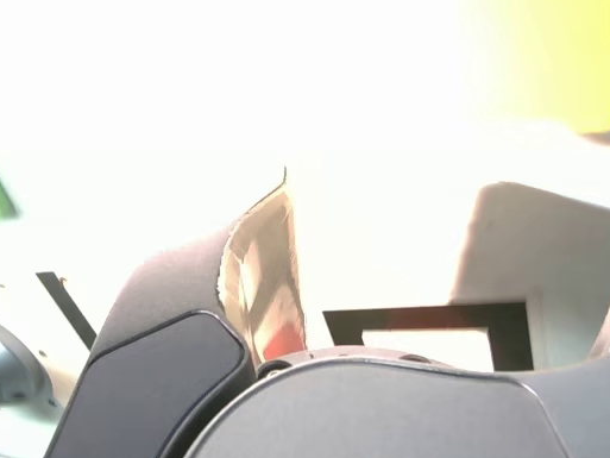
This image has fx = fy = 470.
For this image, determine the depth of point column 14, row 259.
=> approx. 11.9 inches
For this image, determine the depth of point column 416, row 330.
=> approx. 9.2 inches
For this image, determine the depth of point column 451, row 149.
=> approx. 7.0 inches
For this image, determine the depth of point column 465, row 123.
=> approx. 6.7 inches
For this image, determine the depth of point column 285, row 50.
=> approx. 6.9 inches
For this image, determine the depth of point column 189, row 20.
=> approx. 7.0 inches
